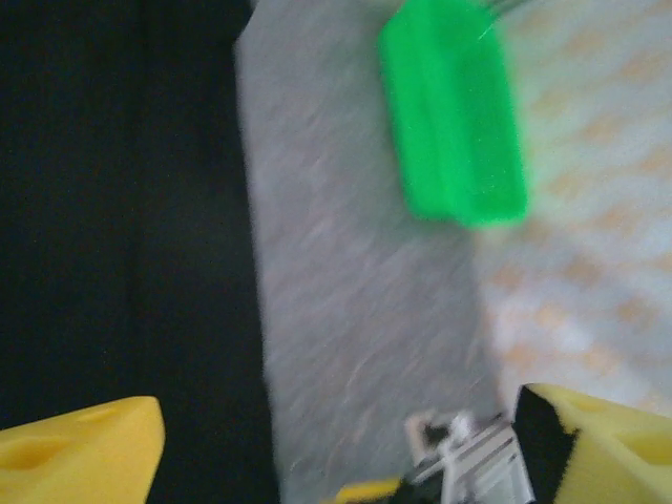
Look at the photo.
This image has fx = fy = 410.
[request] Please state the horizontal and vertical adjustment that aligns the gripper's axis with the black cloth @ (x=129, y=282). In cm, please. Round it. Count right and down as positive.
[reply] (-17, 10)
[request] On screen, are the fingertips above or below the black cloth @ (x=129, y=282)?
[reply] below
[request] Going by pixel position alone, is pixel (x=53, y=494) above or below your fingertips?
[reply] below
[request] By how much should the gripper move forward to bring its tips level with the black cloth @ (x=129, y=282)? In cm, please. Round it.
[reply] 23
